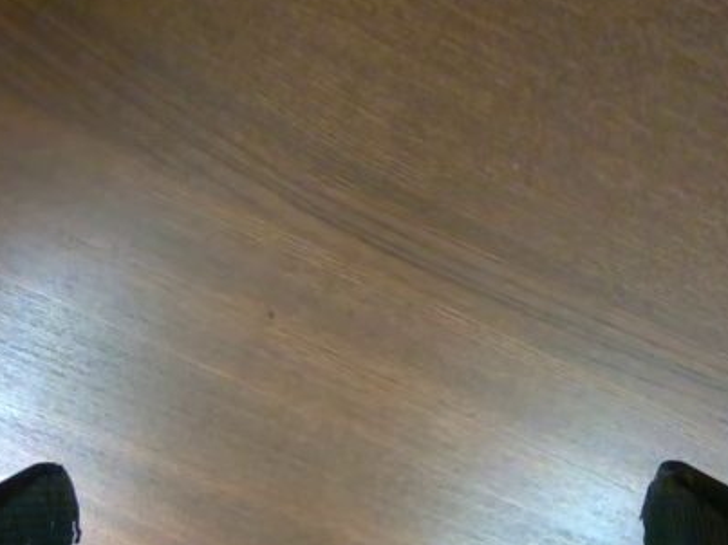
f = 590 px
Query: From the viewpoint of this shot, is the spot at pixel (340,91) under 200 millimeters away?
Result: Nope
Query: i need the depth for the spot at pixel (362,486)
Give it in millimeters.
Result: 351 millimeters
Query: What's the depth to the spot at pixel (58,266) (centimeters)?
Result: 32.4 centimeters
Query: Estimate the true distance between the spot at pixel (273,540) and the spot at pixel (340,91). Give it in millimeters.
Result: 276 millimeters
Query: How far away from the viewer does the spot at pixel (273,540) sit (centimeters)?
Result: 37.0 centimeters
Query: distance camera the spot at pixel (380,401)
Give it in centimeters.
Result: 33.2 centimeters
